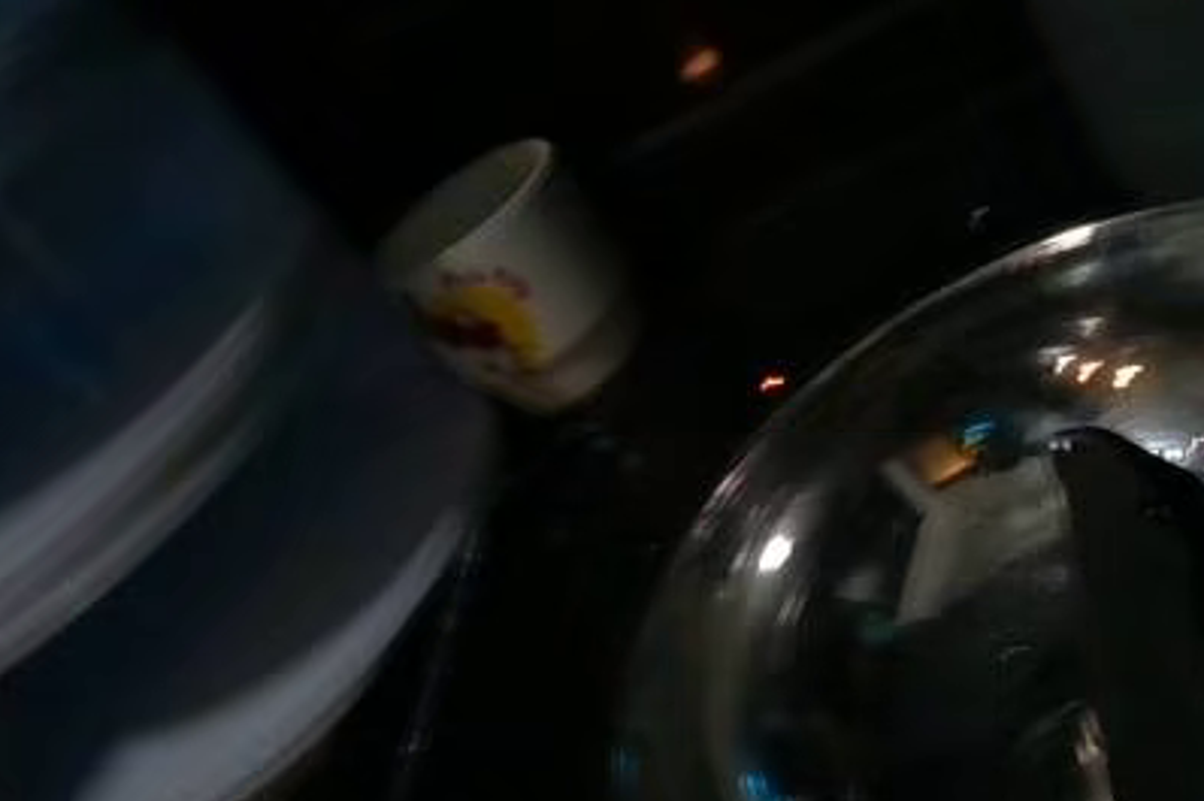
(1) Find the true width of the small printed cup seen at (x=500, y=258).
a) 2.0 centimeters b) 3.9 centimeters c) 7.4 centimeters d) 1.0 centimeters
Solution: c
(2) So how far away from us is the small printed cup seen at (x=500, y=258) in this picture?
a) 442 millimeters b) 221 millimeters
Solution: a
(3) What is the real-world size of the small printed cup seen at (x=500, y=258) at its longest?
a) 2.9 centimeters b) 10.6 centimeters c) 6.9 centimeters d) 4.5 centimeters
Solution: b
